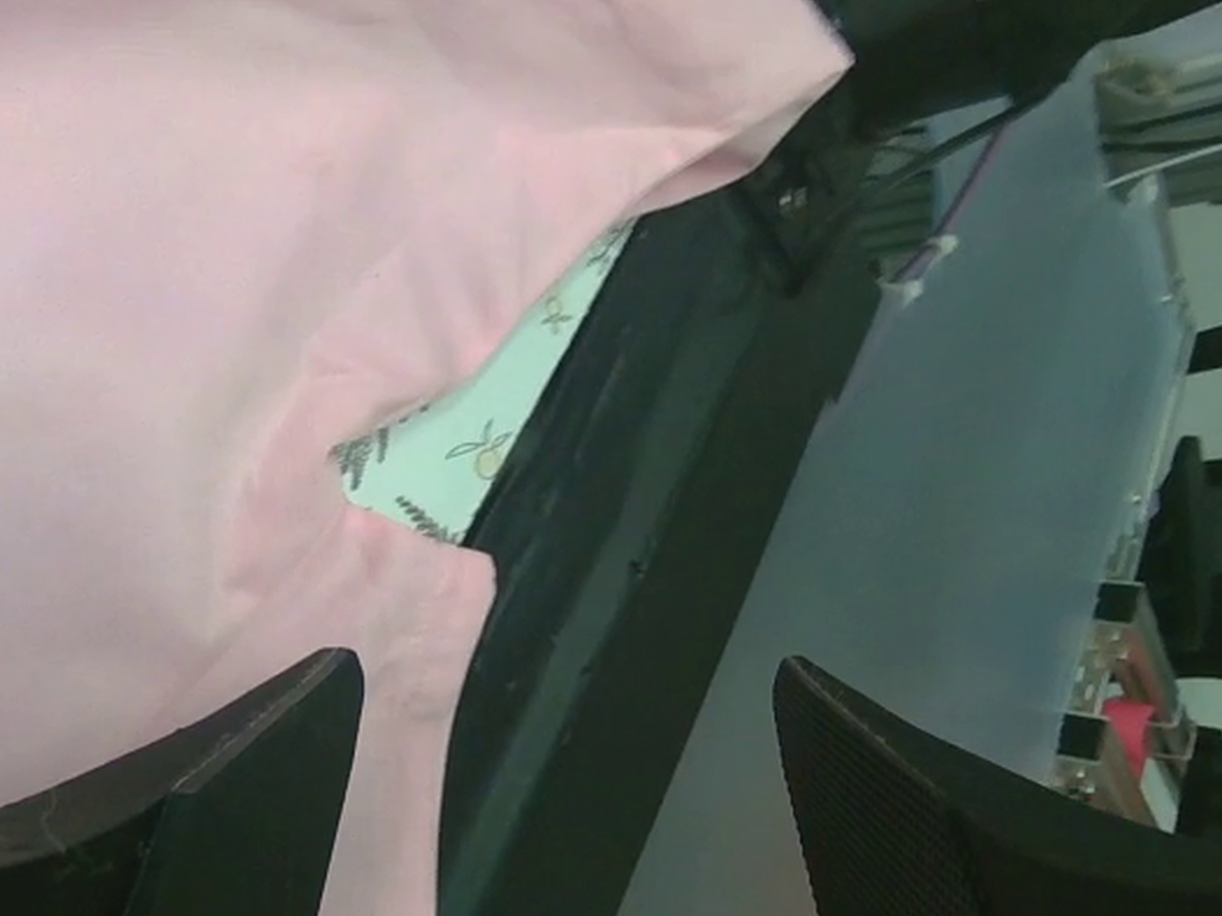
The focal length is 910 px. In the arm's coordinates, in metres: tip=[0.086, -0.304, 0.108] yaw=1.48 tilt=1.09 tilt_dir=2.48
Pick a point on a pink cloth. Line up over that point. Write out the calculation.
Pink cloth: pixel (172, 242)
Spot straight below the gripper: (288, 630)
Error right in the picture ≈ -0.028 m
Error up in the picture ≈ 0.083 m
Picture right, in the arm's axes = (cos(yaw), sin(yaw)) = (cos(1.48), sin(1.48)) = (0.091, 0.996)
Picture up, in the arm's axes = (-sin(yaw), cos(yaw)) = (-0.996, 0.091)
Move = error right × picture right + error up × picture up = -0.028 × (0.091, 0.996) + 0.083 × (-0.996, 0.091) = (-0.085, -0.020) m
New position = tip + move = (0.086, -0.304) + (-0.085, -0.020) = (0.001, -0.324) m
Distance to move = √((-0.085)² + (-0.020)²) = 0.087 m
Already lined up (within 0.02 m)? 0.087 ≥ 0.02, so no
